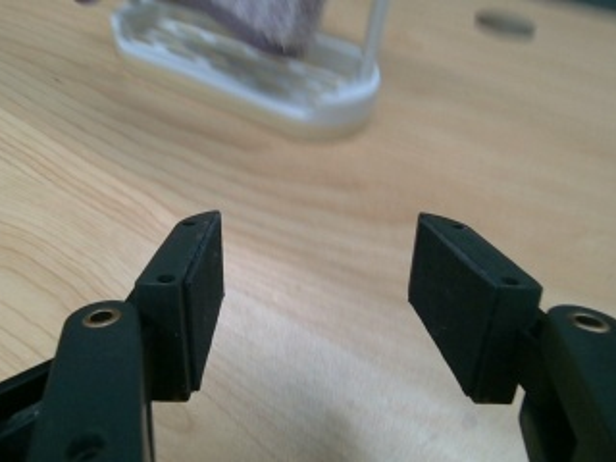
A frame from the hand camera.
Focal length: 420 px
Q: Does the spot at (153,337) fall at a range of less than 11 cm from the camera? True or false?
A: true
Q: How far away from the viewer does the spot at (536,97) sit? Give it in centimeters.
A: 26.0 cm
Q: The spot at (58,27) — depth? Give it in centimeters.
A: 26.5 cm
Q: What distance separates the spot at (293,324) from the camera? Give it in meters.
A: 0.149 m
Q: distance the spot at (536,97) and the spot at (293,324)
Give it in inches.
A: 8.4 in
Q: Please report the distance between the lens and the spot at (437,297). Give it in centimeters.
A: 9.4 cm
